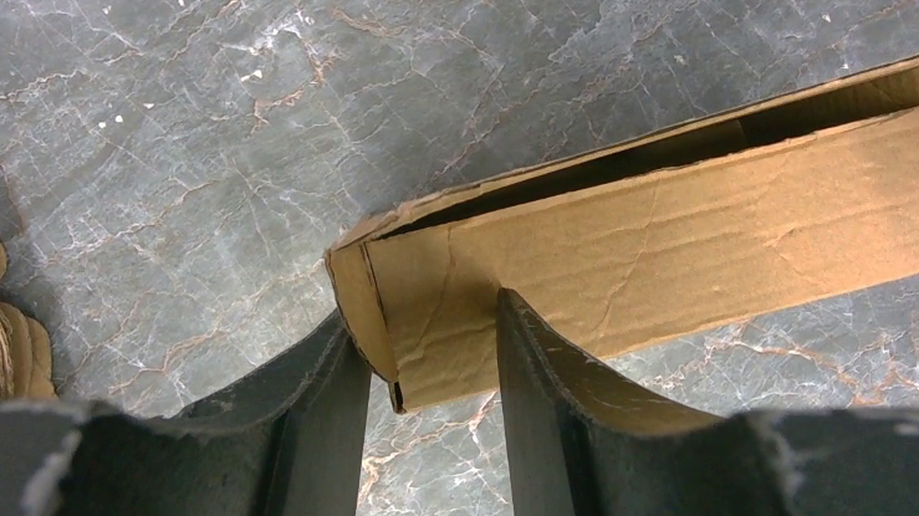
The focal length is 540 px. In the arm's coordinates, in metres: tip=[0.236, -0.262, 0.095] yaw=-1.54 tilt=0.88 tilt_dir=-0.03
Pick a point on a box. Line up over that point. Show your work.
Box: at (779, 204)
Going straight down, the gripper lands at: (434, 303)
Gap right in the image ≈ 0.097 m
Gap up in the image ≈ 0.027 m
Image right, in the arm's axes = (cos(yaw), sin(yaw)) = (cos(-1.54), sin(-1.54)) = (0.031, -1.000)
Image up, in the arm's axes = (-sin(yaw), cos(yaw)) = (1.000, 0.031)
Move = gap right * image right + gap up * image up = 0.097 * (0.031, -1.000) + 0.027 * (1.000, 0.031) = (0.030, -0.096) m
Goal = tip + move = (0.236, -0.262) + (0.030, -0.096) = (0.266, -0.358) m
Length of the move = sqrt(0.030^2 + (-0.096)^2) = 0.101 m
Lined up before the move (within 0.02 m)? 0.101 >= 0.02, so no
